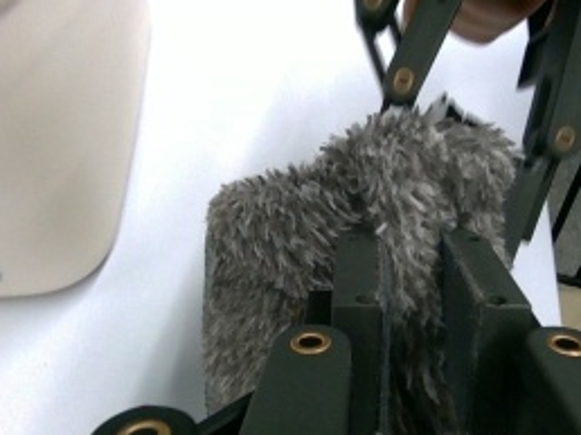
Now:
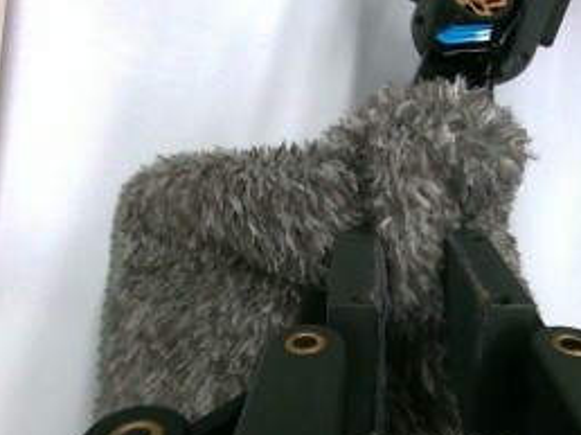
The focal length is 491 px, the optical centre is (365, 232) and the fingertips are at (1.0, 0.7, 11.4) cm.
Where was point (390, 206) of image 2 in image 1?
[385, 212]
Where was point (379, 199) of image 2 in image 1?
[374, 206]
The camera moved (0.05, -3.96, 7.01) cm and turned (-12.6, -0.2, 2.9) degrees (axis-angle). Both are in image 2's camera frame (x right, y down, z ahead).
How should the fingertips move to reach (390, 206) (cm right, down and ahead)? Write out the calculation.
Same point in image 1: (385, 212)
Lens distortion: small
Corrected for the turn = (385, 212) rotated by (12.6, 0.2, -2.9) degrees = (384, 100)
Parallax in y = 100 - 206 = -106 px
Pixels from centre = 100 - 232 = -132 px
Depth = (focal length · move down - pixels from centre · move ahead) / parallax = (491 · (-3.96) - (-132) · 7.01) / (-106) = (-1944.36 - (-925.32)) / (-106) = -1019.04 / (-106) = 9.6 cm
Right of the camera = (x - centre x) · depth / focal length = (390 - 365) · 9.6 / 491 = 0.5 cm
Down from the camera = (y - centre y) · depth / focal length = (206 - 232) · 9.6 / 491 = -0.5 cm
Offset = (right, down, depth) - fingertips = (0.5, -0.5, 9.6) - (1.0, 0.7, 11.4) = (-0.5, -1.2, -1.8) cm
Between the fingers? maybe
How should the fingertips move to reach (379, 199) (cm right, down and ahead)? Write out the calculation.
Same point in image 1: (374, 206)
Lens distortion: small
Corrected for the turn = (374, 206) rotated by (12.6, 0.2, -2.9) degrees = (372, 94)
Parallax in y = 94 - 199 = -105 px
Pixels from centre = 94 - 232 = -138 px
Depth = (focal length · move down - pixels from centre · move ahead) / parallax = (491 · (-3.96) - (-138) · 7.01) / (-105) = (-1944.36 - (-967.38)) / (-105) = -976.98 / (-105) = 9.3 cm
Right of the camera = (x - centre x) · depth / focal length = (379 - 365) · 9.3 / 491 = 0.3 cm
Down from the camera = (y - centre y) · depth / focal length = (199 - 232) · 9.3 / 491 = -0.6 cm
Offset = (right, down, depth) - fingertips = (0.3, -0.6, 9.3) - (1.0, 0.7, 11.4) = (-0.7, -1.3, -2.1) cm
Between the fingers? no
